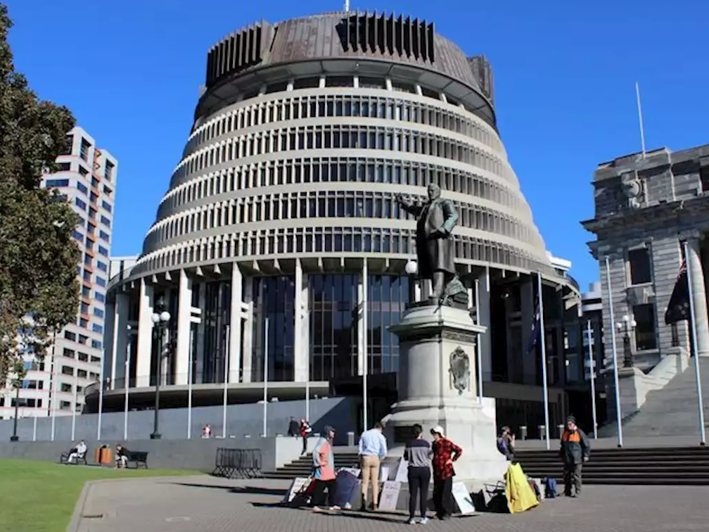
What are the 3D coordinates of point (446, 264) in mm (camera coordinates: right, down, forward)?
(2356, -28, 20526)

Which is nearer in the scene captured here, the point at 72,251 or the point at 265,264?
the point at 72,251

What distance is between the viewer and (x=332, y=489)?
18.4 meters

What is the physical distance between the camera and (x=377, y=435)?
57.1 feet

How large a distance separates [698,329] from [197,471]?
34360 millimetres

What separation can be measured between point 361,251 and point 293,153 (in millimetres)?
12350

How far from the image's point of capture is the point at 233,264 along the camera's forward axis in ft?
247

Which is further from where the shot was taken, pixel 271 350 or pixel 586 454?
pixel 271 350

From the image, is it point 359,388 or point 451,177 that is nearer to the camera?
point 359,388

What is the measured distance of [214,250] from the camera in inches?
3053

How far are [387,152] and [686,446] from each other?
173ft

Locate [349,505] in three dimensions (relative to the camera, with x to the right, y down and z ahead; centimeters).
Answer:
(-10, 535, 1813)

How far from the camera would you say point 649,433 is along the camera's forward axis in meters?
42.9

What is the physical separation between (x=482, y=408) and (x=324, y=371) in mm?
53744

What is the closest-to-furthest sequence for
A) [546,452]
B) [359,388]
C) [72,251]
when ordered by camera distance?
[72,251], [546,452], [359,388]

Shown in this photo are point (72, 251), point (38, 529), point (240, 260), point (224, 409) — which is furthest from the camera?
point (240, 260)

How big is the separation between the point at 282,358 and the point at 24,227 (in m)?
57.7

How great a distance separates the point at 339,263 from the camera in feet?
243

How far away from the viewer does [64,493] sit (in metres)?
23.8

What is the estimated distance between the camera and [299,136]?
78810mm

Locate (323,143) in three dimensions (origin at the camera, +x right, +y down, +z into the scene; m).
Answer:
(-2.96, -11.83, 78.16)

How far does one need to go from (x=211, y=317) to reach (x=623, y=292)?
130ft

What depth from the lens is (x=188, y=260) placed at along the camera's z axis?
7873 centimetres
